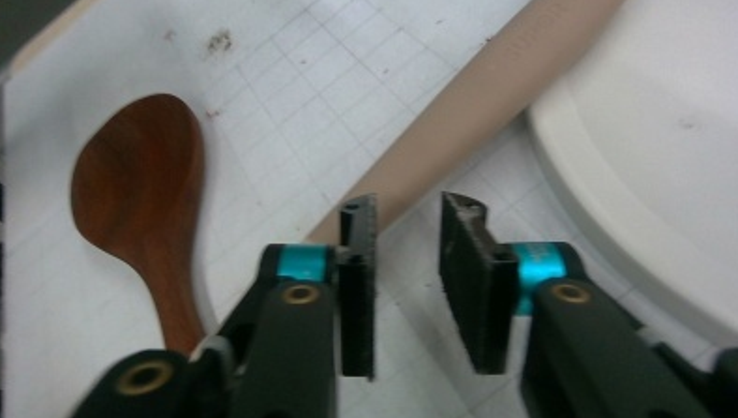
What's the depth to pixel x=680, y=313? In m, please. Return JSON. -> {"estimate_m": 0.098}
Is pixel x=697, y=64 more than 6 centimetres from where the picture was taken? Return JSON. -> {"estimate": true}
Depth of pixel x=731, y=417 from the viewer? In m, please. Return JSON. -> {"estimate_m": 0.051}
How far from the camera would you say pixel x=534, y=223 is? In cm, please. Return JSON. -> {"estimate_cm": 12.4}
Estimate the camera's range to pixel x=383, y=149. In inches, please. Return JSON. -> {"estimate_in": 6.2}
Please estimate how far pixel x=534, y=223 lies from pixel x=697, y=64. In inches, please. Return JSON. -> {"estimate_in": 2.5}
